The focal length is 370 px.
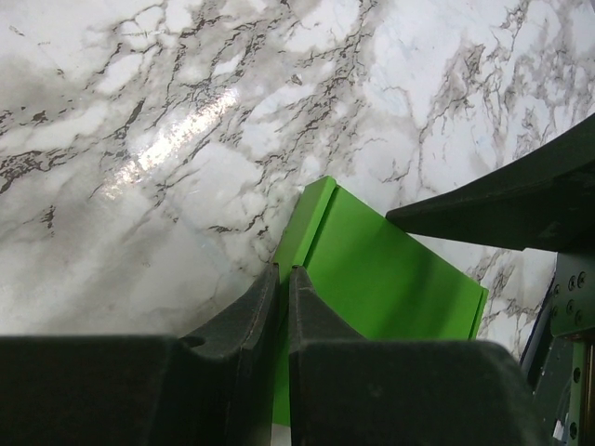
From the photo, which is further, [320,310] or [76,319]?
[76,319]

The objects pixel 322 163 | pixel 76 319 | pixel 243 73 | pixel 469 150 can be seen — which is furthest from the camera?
pixel 469 150

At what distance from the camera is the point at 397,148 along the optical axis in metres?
0.23

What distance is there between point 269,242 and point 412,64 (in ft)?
0.55

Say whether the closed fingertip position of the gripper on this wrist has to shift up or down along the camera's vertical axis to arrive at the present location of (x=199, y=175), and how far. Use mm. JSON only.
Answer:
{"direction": "up", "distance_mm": 42}

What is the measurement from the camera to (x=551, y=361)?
0.32 metres

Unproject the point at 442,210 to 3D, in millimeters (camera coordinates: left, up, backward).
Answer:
(-61, 7, -156)

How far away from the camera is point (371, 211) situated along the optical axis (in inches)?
6.81

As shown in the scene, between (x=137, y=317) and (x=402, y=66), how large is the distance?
219 mm

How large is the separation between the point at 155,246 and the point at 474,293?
17.3 cm

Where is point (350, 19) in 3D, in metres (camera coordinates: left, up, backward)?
(-0.030, 0.127, -0.220)

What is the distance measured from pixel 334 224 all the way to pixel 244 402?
11.3 cm

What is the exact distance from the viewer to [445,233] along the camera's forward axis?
17.4 centimetres

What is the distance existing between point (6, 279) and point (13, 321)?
0.01 m

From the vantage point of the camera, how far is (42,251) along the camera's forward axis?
126 millimetres

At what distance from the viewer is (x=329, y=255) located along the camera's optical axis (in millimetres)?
160

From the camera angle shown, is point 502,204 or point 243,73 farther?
point 243,73

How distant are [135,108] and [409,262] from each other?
14.4cm

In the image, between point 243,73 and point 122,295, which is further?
point 243,73

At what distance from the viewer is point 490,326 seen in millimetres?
272

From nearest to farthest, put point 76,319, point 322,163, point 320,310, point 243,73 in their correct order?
point 320,310, point 76,319, point 243,73, point 322,163

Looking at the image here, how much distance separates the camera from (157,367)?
0.03 meters

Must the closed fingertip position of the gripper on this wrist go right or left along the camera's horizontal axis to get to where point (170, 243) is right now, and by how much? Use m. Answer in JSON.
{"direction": "left", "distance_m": 0.047}

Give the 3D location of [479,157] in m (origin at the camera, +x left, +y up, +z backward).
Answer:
(-0.141, 0.055, -0.285)

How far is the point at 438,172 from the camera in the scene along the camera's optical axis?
0.833 feet

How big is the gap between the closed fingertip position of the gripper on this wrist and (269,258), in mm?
27

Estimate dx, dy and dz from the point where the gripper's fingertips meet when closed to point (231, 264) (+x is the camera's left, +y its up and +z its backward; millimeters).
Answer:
(25, 2, -15)
